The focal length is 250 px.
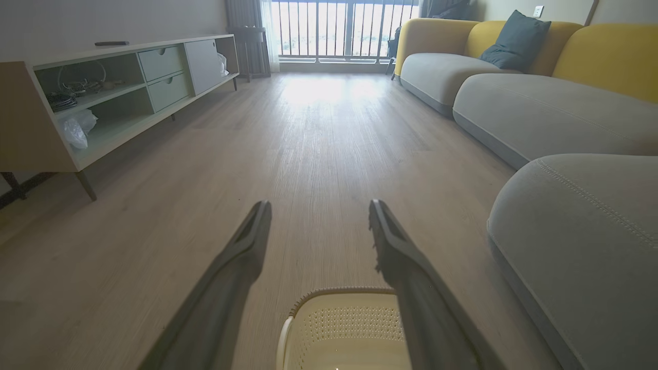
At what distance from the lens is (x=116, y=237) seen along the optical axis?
2.499 feet

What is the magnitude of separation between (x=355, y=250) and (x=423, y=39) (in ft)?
7.444

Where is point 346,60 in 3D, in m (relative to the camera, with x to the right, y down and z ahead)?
(0.237, -1.445, 3.127)

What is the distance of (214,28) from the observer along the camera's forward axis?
93.90 inches

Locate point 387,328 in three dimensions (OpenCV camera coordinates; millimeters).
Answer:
(122, 304, 500)

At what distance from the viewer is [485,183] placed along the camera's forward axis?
3.404ft

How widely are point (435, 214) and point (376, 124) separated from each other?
864 millimetres

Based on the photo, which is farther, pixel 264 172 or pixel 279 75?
pixel 279 75

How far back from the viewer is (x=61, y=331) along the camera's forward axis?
518 mm

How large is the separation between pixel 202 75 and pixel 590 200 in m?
1.828

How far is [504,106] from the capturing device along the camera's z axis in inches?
43.91

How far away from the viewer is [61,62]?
29.22 inches

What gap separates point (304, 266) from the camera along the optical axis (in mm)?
677

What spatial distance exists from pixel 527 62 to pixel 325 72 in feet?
6.963

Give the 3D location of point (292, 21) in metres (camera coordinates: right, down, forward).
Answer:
(-0.404, -1.833, 2.937)

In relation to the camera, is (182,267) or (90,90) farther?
(90,90)

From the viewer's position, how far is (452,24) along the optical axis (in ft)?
7.087

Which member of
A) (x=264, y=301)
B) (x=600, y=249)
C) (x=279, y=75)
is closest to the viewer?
(x=600, y=249)

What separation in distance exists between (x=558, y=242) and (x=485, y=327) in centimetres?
24.8

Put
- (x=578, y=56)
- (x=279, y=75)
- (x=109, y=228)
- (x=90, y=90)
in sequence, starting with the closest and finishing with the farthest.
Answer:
(x=109, y=228) < (x=90, y=90) < (x=578, y=56) < (x=279, y=75)

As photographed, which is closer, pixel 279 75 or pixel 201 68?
pixel 201 68

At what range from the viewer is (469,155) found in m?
1.243

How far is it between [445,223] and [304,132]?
0.929 meters
